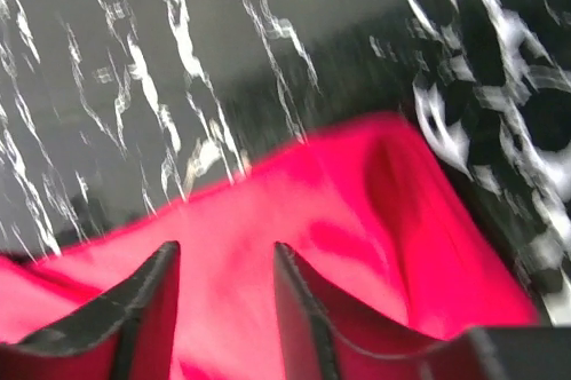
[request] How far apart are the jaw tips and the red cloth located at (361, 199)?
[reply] 5.4 cm.
